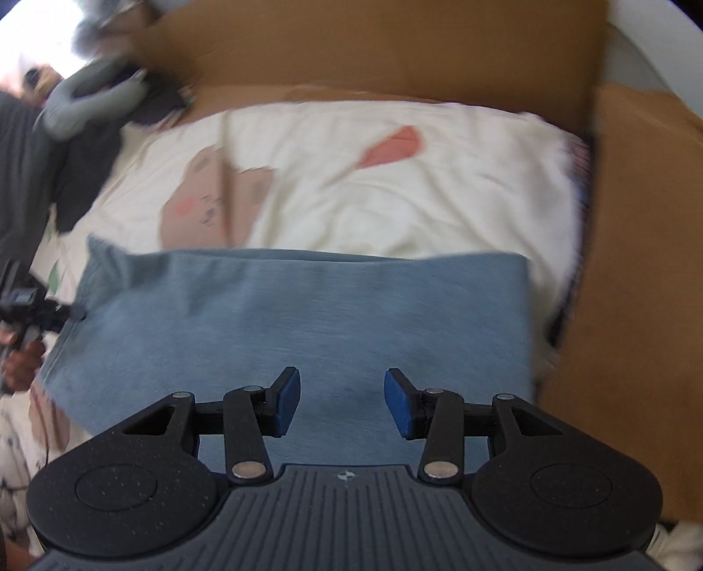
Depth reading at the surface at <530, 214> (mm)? about 266 mm
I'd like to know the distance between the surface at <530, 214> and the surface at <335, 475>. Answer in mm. about 291 mm
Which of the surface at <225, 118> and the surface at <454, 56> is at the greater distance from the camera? the surface at <225, 118>
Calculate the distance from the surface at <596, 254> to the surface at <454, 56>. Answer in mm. about 291 mm
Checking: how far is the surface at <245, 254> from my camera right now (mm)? about 304 mm
